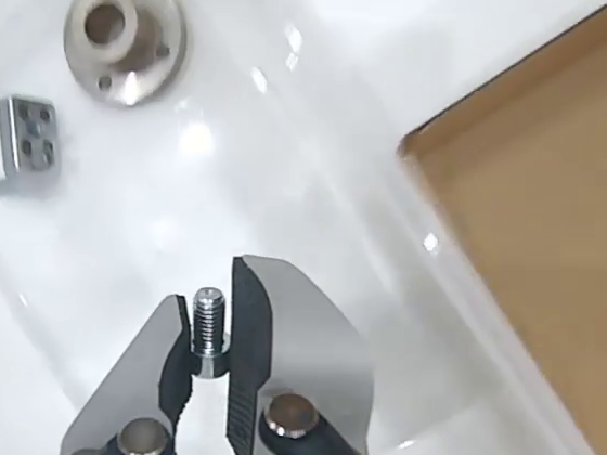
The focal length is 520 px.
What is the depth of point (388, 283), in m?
0.23
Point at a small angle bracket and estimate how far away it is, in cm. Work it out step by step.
Pixel: (29, 145)
Endpoints: (0, 145), (60, 151)
Size in pixels = sqrt((60 - 0)**2 + (151 - 145)**2) = 60 px
Real size ~ 3.0 cm
Distance from the camera = focal length * real size / size in pixels = 520 * 3.0 / 60 = 26.0 cm
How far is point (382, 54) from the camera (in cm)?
21.5
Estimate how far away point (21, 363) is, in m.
0.28
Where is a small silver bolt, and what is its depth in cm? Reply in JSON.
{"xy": [206, 336], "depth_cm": 11.7}
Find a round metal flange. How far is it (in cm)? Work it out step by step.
Pixel: (127, 39)
Endpoints: (65, 24), (183, 55)
Size in pixels = sqrt((183 - 65)**2 + (55 - 24)**2) = 122 px
Real size ~ 5.6 cm
Distance from the camera = focal length * real size / size in pixels = 520 * 5.6 / 122 = 23.9 cm
